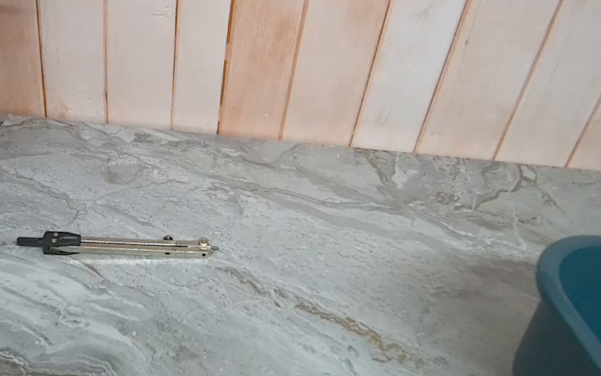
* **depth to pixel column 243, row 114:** 462 millimeters
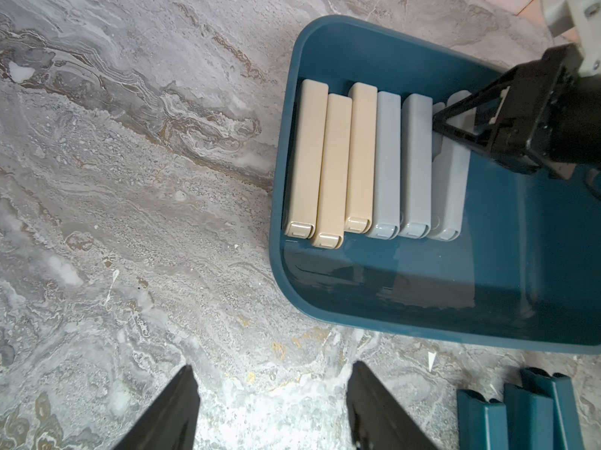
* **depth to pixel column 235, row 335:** 227 millimeters
